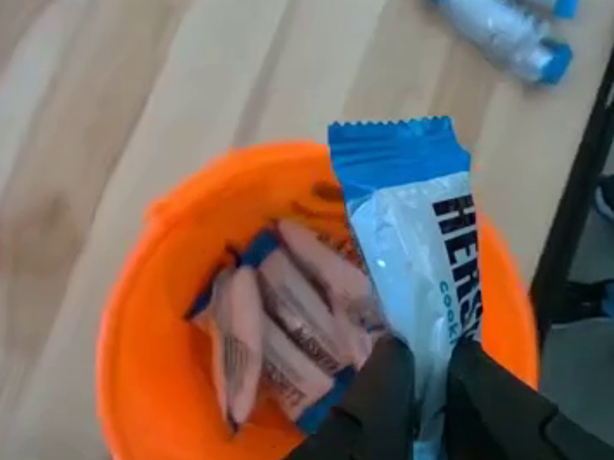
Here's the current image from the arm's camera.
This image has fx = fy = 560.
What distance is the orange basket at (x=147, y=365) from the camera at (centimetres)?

About 19.8 cm.

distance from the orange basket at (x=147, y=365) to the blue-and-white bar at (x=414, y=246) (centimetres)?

About 13.4 cm.

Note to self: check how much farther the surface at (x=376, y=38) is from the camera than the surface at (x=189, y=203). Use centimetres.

About 13.0 cm.

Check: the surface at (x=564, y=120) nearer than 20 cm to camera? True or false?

False.

